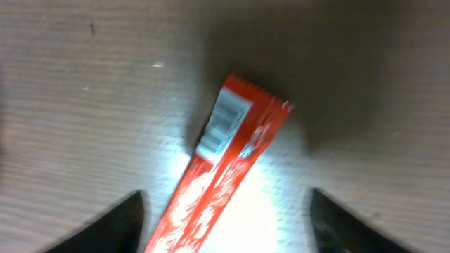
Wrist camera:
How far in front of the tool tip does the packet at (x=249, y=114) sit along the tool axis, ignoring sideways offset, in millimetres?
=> 17
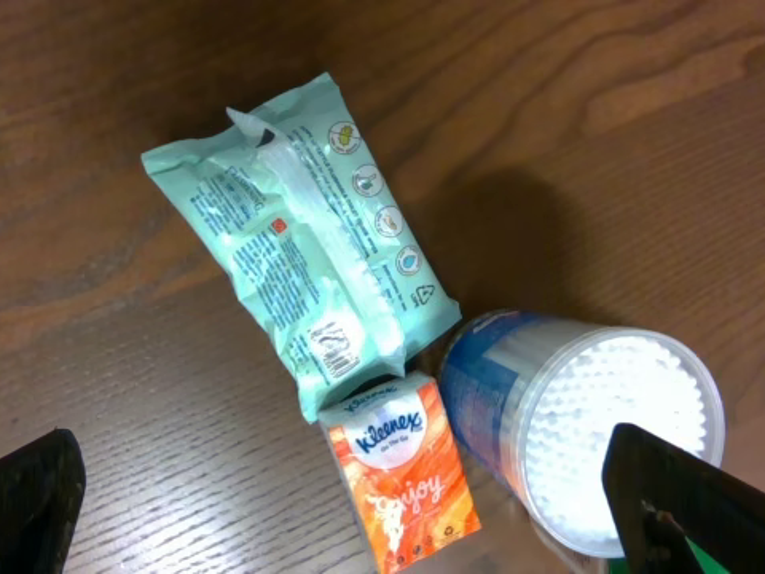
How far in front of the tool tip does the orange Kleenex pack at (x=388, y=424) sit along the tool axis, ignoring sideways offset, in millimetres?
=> 99
